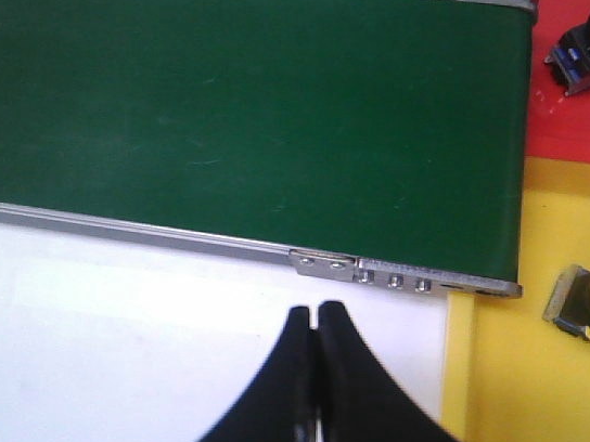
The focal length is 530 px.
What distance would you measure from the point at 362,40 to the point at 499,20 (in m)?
0.07

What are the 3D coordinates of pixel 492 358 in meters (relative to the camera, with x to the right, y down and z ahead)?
(0.114, 0.079, 0.310)

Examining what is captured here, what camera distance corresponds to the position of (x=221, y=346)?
0.32 meters

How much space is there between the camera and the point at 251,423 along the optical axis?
0.07 metres

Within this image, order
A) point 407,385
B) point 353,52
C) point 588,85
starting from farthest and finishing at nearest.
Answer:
point 588,85
point 407,385
point 353,52

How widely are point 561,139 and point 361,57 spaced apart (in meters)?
0.13

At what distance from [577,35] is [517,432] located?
0.23 metres

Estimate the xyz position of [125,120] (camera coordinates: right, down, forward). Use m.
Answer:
(-0.089, -0.053, 0.284)

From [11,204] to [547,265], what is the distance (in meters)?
0.30

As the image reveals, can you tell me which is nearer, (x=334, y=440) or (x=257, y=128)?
(x=334, y=440)

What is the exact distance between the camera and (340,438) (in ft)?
0.24

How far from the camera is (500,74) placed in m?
0.28

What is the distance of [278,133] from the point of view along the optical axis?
277 millimetres

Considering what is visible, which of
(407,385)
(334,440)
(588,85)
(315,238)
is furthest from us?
(588,85)

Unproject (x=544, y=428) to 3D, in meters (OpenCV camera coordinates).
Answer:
(0.139, 0.115, 0.299)

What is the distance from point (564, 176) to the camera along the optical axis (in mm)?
314

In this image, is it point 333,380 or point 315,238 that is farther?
point 315,238

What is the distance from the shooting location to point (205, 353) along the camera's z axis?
1.059ft

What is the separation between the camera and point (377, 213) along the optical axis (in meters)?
0.26

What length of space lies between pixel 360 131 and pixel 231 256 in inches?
4.62

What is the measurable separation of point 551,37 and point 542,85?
0.124 feet

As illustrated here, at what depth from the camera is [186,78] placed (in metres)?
0.29

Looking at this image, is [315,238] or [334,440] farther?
[315,238]
